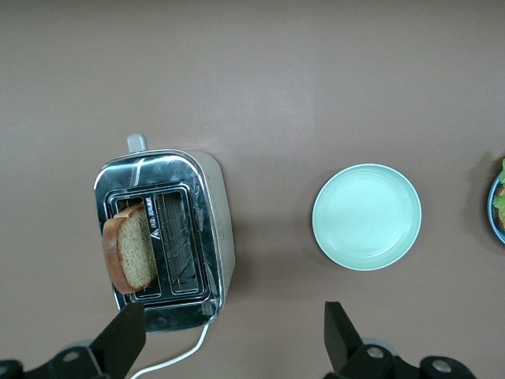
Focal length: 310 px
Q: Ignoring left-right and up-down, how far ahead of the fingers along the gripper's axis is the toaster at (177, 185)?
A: approx. 235 millimeters
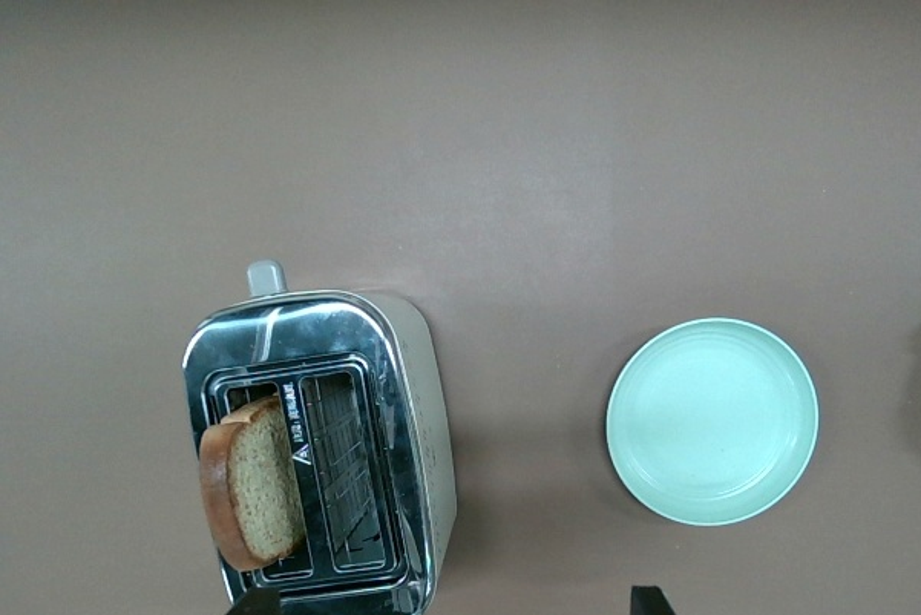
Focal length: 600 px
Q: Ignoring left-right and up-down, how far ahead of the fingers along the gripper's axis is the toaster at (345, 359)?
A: approx. 235 millimeters
